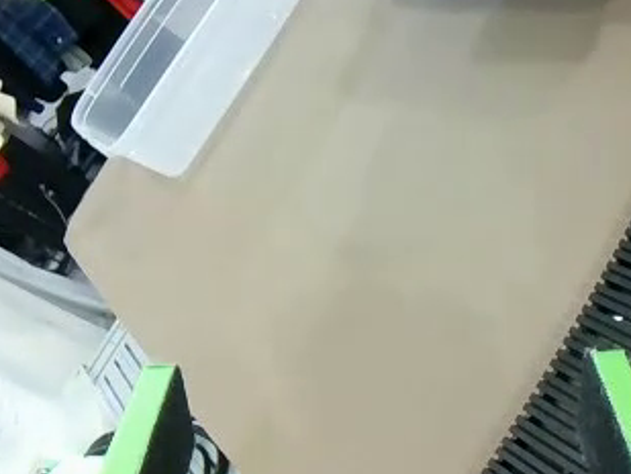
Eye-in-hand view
The depth at pixel (195,336) is 736 millimeters.
Comparing how far pixel (435,193) and pixel (3,172) are from the camera, the nearer is pixel (435,193).
Pixel (23,274) and pixel (31,311) sit about 245 millimeters from each other.
The distance from pixel (3,172) to pixel (435,193) is 1858 millimeters.
Between pixel (499,470) and pixel (272,464), the distance is 223 millimeters.
The range from the camera to pixel (31,311) is 2172 millimeters.
Pixel (23,274) has a depth from the camera of 2367 millimeters.
